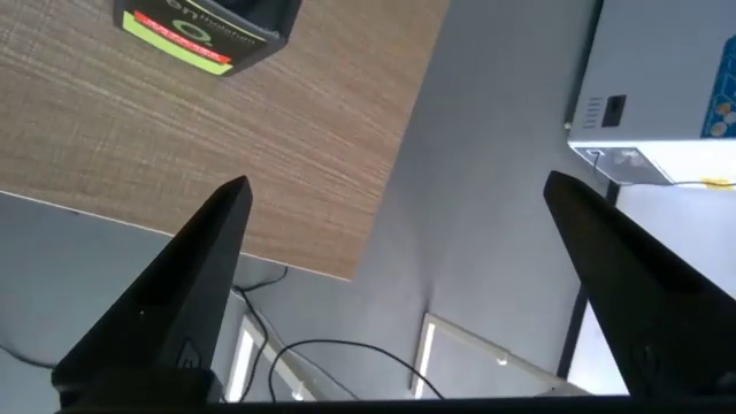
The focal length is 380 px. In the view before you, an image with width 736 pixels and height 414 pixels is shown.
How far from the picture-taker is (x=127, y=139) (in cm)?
20.6

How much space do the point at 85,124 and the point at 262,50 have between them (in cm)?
11.3

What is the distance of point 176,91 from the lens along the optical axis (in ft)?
0.71

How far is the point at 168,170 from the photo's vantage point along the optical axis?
0.22m

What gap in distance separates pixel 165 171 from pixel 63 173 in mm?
48

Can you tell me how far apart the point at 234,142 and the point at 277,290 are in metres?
0.84

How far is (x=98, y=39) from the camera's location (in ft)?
0.63

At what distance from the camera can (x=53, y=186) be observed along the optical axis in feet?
0.63

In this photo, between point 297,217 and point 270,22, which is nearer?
point 270,22

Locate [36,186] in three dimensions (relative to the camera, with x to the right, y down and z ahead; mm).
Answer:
(-166, -7, 188)

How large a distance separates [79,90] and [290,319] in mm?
950

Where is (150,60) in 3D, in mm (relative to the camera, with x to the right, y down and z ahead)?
(-119, -78, 206)

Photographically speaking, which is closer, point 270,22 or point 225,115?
point 270,22

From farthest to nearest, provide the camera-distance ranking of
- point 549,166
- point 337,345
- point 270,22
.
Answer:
point 549,166 > point 337,345 > point 270,22

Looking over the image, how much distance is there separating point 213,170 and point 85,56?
0.09m

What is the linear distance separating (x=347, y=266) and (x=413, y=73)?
169 mm

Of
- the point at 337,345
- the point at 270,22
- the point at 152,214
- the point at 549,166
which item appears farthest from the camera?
the point at 549,166

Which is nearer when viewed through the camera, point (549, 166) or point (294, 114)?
point (294, 114)

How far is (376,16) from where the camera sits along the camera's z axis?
28.0 centimetres

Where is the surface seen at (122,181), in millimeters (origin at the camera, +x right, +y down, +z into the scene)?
(-136, -11, 208)

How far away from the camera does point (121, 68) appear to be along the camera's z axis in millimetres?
199

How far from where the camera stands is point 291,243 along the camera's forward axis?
0.27 metres

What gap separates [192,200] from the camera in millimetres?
231
